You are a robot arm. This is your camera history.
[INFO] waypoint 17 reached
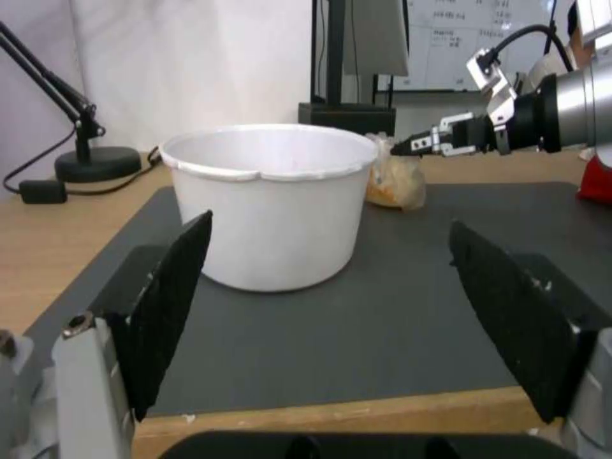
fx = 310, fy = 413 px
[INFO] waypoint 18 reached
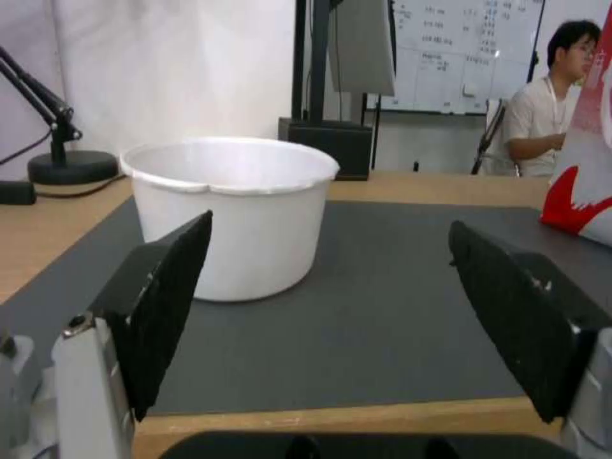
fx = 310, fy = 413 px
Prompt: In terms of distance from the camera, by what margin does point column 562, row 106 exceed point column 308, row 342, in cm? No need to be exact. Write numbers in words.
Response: One hundred sixty-nine centimetres.

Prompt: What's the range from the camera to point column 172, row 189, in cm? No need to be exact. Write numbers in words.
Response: Twenty-five centimetres.

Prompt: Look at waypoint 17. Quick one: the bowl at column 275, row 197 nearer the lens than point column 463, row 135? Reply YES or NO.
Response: YES.

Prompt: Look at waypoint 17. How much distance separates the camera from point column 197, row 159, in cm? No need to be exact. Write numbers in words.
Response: Thirty-eight centimetres.

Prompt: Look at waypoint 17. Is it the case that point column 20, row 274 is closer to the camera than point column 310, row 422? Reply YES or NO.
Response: NO.

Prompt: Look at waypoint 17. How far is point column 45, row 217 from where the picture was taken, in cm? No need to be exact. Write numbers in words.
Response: Forty-three centimetres.

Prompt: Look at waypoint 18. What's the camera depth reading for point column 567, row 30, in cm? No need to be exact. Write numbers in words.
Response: One hundred eighty-four centimetres.

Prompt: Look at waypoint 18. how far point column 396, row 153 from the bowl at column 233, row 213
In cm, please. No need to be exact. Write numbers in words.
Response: Three hundred four centimetres.

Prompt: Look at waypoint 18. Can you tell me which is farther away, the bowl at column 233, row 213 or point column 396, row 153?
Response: Point column 396, row 153.

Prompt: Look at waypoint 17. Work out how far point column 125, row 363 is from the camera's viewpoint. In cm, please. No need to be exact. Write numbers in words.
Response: Eight centimetres.

